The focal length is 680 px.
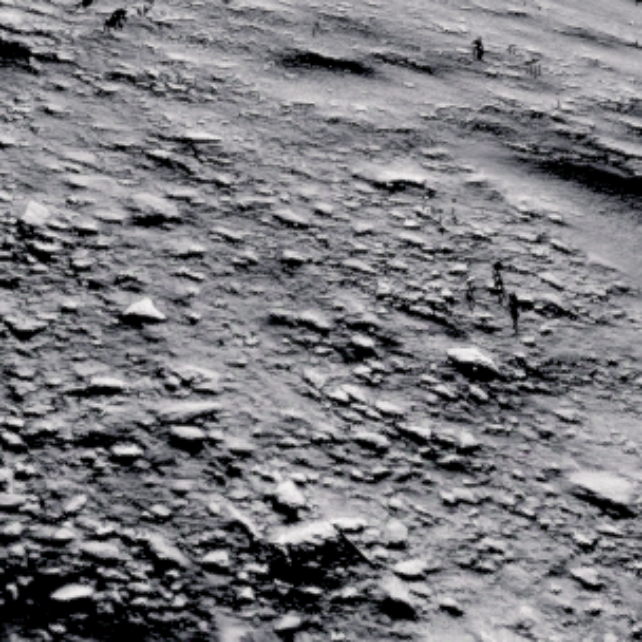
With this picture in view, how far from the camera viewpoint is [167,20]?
2993mm

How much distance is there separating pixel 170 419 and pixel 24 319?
345mm

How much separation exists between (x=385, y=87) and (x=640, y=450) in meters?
1.96

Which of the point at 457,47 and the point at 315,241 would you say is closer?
the point at 315,241

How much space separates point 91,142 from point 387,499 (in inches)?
52.0

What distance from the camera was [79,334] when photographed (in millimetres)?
1166

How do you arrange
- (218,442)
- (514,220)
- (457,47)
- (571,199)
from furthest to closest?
1. (457,47)
2. (571,199)
3. (514,220)
4. (218,442)

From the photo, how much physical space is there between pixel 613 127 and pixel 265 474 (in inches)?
98.7

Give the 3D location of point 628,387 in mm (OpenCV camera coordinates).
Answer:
(606, 139, 1330)

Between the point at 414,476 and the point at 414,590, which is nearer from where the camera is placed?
the point at 414,590

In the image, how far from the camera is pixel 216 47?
2795 mm

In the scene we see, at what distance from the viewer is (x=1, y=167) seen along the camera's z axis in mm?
1635

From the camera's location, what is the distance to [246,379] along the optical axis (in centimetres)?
114

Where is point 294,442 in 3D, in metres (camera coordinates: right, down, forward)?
(-0.04, 0.19, 1.03)

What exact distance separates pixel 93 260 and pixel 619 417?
1.05m

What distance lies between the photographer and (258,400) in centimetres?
110

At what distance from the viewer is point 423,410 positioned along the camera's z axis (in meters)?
1.16

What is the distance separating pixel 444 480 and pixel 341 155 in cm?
130

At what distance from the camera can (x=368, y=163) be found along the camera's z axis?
81.9 inches

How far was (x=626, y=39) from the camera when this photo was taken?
4994mm

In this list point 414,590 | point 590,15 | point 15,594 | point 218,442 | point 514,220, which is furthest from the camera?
point 590,15

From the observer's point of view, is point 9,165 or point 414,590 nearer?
point 414,590

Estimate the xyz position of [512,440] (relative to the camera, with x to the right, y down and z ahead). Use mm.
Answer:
(325, 208, 1130)
